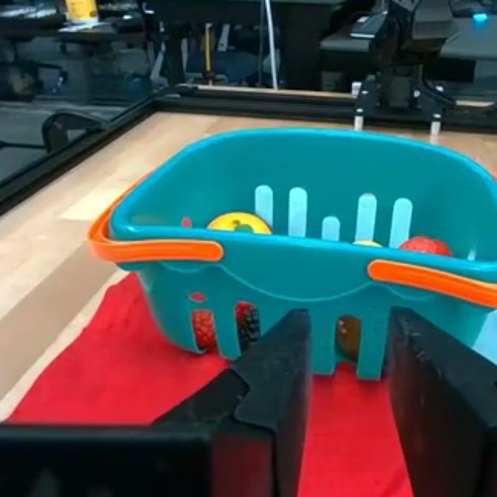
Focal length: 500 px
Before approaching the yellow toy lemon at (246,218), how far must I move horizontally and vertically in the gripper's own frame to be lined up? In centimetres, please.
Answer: left: 5.4; down: 4.7
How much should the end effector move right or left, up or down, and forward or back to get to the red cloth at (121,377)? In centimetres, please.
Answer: left: 11.8; down: 11.4; forward: 14.6
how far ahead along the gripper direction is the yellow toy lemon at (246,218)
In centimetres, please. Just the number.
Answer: 24.5
